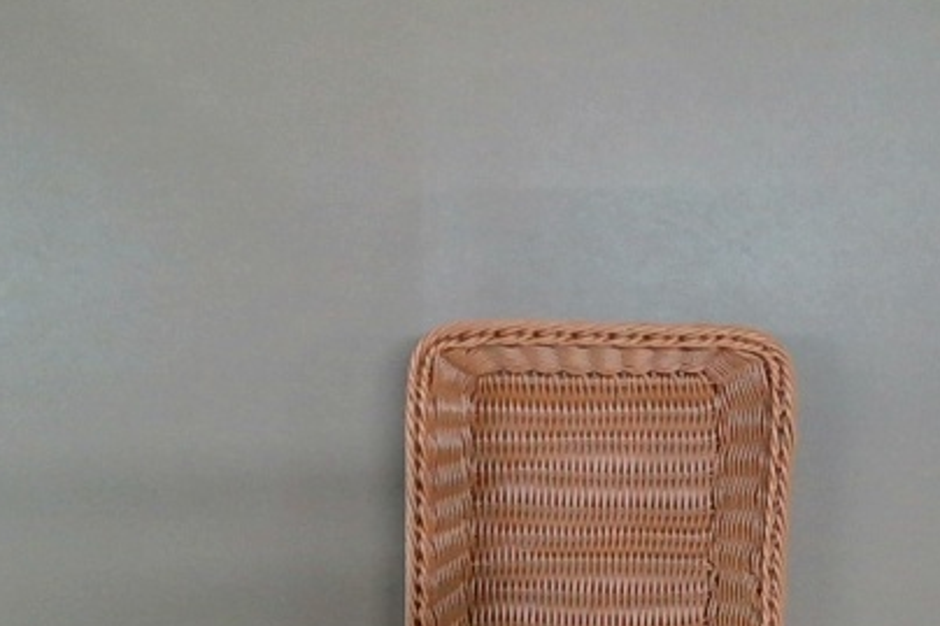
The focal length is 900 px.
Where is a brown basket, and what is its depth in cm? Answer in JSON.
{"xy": [599, 466], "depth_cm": 62.4}
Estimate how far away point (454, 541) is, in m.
0.61
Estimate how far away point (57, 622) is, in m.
0.63
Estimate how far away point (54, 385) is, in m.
0.61
